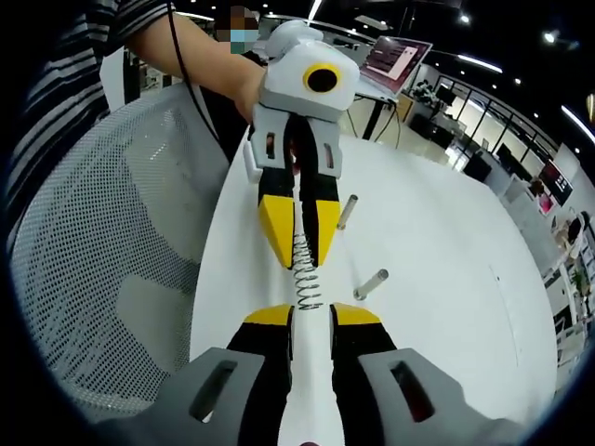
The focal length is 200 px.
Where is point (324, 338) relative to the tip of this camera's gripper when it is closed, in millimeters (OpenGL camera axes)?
(16, -60, -51)

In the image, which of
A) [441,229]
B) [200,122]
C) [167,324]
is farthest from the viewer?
[441,229]

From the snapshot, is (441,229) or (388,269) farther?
(441,229)

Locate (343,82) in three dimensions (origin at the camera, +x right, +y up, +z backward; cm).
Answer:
(2.8, 10.4, -12.0)

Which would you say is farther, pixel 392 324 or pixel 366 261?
pixel 366 261

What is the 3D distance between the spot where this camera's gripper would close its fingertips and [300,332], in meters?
0.073

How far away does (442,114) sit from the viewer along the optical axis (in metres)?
3.516

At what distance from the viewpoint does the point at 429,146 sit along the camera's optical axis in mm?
3612

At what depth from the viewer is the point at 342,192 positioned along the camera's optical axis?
345mm

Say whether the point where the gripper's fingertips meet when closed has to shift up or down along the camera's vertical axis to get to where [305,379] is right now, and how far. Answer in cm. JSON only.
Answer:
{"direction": "down", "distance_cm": 9.0}

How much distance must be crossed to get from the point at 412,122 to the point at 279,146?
17.009 ft

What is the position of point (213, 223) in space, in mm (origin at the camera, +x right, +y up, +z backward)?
(-123, -4, -244)

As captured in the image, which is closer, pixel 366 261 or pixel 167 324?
pixel 167 324

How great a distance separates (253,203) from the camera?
0.932 ft

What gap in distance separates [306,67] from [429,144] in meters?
4.922

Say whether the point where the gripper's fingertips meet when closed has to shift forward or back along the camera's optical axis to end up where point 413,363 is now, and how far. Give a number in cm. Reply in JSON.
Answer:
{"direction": "back", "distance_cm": 8.0}

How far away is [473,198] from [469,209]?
0.143 metres

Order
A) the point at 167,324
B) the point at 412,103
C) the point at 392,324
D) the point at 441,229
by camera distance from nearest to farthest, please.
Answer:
the point at 167,324 < the point at 392,324 < the point at 441,229 < the point at 412,103

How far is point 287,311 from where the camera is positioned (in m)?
0.096

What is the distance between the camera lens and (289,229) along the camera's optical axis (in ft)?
0.417

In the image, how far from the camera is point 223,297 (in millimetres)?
183

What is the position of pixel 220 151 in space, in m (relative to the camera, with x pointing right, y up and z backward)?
(-0.150, 0.122, -0.312)

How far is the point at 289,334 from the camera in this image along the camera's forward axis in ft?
0.256

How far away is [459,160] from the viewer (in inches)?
139.05

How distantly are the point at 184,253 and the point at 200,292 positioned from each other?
0.221 ft

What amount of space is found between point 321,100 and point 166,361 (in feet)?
0.961

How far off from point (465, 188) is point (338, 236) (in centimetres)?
65.0
